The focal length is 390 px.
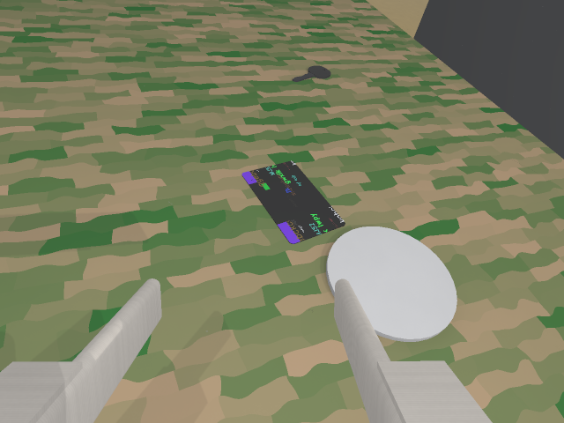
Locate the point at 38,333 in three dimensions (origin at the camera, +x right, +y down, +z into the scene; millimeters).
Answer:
(-137, 69, 219)

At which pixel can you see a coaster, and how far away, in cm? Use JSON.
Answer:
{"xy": [394, 282], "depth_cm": 28.1}

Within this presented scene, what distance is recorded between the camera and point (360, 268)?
0.933ft

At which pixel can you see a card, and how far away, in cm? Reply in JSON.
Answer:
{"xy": [293, 202], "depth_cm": 32.5}

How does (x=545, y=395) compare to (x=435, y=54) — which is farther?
(x=435, y=54)

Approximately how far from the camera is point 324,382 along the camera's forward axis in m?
0.226

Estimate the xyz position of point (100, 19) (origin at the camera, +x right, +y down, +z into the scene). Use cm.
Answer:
(-23.3, -24.6, 50.0)

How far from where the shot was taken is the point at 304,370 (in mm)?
230

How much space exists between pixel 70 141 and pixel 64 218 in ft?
0.296

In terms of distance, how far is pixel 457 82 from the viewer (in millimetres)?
550

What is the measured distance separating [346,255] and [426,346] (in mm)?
81

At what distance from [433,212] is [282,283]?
0.533 ft

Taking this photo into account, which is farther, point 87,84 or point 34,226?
point 87,84

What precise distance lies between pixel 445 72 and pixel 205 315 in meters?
0.506

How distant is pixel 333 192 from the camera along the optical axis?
0.343 m

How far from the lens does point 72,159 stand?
318 mm

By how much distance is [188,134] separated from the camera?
0.366 m

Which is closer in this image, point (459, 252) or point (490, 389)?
point (490, 389)

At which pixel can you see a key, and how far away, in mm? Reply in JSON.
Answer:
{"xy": [314, 72], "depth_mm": 490}

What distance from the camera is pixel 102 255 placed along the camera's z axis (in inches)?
10.27
